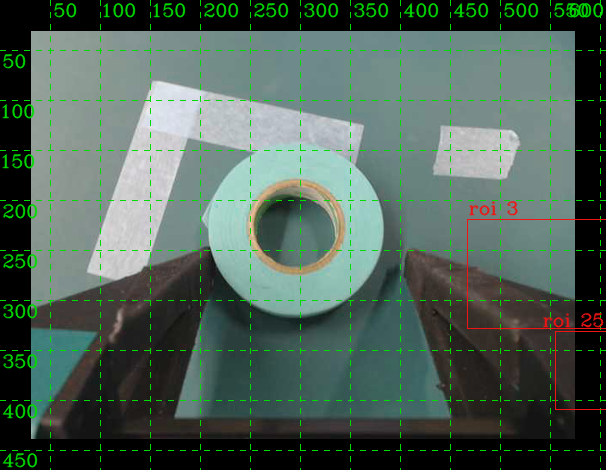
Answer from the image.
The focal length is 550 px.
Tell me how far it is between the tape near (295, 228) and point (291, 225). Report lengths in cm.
0.2
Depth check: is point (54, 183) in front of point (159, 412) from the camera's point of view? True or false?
False
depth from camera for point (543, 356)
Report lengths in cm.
8.7
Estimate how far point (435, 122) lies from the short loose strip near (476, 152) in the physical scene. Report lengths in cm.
1.7
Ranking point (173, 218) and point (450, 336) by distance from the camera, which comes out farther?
point (173, 218)
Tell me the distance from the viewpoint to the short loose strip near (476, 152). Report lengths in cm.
18.6
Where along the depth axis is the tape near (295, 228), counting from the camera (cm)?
18.0
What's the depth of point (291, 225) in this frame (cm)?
18.0
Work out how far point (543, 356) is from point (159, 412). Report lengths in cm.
7.9
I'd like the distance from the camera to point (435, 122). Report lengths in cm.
18.9
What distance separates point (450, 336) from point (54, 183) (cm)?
13.4
